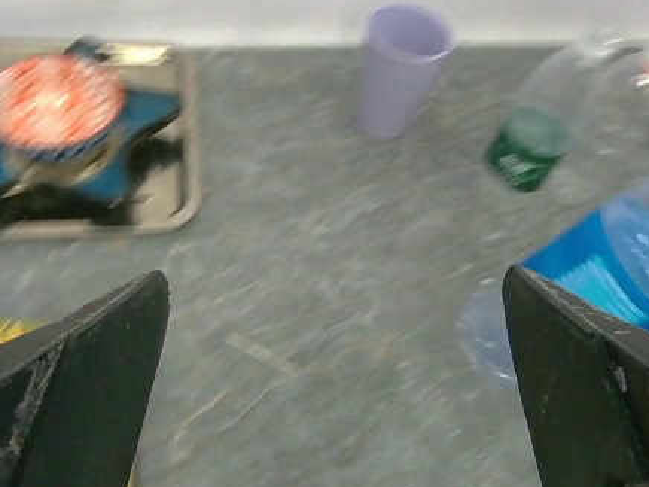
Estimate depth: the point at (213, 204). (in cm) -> 56.8 cm
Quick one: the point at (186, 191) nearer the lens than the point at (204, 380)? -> nope
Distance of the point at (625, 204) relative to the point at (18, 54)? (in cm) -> 63.4 cm
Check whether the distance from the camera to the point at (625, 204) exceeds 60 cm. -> nope
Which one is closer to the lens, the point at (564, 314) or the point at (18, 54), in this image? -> the point at (564, 314)
